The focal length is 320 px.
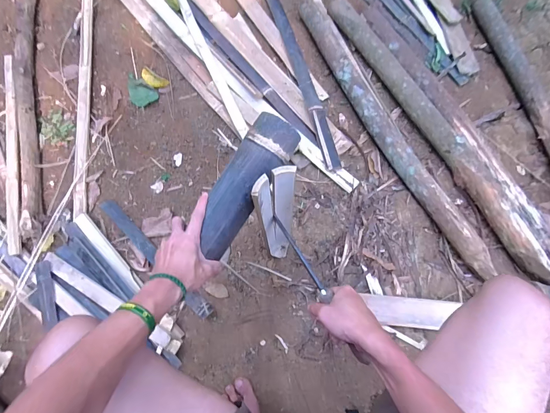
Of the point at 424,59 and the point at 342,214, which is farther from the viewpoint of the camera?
the point at 424,59

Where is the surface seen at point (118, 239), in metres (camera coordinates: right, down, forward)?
(-0.414, 0.087, 0.846)

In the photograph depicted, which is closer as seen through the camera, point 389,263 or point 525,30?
point 389,263

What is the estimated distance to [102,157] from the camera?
2.947 ft

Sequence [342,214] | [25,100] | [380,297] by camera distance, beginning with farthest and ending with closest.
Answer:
[25,100] > [342,214] > [380,297]

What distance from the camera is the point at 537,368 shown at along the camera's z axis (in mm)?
420

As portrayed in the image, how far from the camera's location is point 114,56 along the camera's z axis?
1.01m

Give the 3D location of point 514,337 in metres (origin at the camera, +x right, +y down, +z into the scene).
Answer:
(0.322, 0.176, 0.431)

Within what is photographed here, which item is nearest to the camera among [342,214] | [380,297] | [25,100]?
[380,297]

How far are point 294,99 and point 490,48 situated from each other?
648mm

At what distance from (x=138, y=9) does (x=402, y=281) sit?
1.16m

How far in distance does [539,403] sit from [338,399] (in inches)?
15.45

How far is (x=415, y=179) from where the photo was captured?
0.82 meters

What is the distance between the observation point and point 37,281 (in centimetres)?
76.5

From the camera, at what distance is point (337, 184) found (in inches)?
34.55

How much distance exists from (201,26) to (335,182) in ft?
2.16

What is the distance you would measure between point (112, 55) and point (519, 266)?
4.240 ft

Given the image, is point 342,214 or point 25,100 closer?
point 342,214

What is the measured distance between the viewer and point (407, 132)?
0.94 m

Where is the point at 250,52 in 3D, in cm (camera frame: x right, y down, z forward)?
(-7.7, -48.7, 101.0)

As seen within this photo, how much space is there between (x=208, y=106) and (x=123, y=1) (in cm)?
50.0

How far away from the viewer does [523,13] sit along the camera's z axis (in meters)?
1.04

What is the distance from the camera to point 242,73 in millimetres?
957
